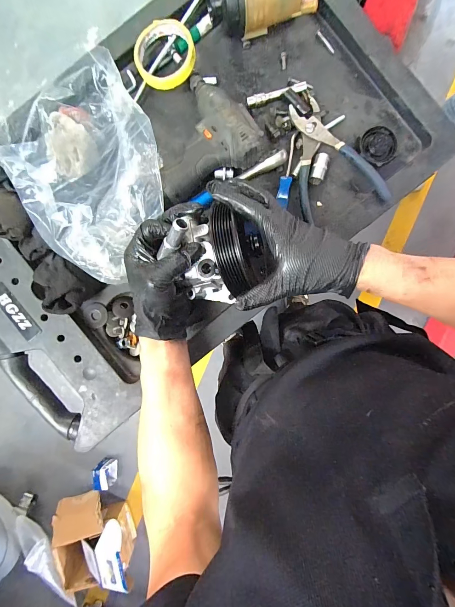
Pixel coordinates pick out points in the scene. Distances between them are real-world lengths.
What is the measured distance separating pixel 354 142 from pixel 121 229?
379 mm

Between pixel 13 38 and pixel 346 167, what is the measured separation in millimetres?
1904

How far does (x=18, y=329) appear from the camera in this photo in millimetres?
428

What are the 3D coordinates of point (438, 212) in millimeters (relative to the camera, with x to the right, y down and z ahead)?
(1123, -483, 1508)

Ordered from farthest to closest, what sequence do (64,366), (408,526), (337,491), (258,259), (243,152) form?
(64,366)
(243,152)
(258,259)
(337,491)
(408,526)

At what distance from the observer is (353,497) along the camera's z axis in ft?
0.566

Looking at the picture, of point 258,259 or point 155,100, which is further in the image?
point 155,100

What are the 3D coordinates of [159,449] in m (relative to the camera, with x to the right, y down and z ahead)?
(-0.079, 0.169, 0.327)

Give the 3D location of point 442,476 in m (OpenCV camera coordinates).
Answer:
(0.117, 0.094, 0.154)

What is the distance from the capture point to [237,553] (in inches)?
7.30

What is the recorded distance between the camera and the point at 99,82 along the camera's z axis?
0.371 m

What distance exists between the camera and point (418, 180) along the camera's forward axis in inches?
16.26

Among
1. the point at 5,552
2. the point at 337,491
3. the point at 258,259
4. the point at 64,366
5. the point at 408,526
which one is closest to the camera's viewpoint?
the point at 408,526

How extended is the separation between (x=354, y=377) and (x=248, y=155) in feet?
1.047

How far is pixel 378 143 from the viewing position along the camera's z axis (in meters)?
0.431

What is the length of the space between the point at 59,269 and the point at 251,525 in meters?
0.395

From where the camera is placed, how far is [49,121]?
368 mm

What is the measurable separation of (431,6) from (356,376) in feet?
6.382

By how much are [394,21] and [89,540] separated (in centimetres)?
256.0

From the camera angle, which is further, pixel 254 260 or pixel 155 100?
pixel 155 100

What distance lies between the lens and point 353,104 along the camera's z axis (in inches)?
17.47

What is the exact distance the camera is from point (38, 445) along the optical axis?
1461mm
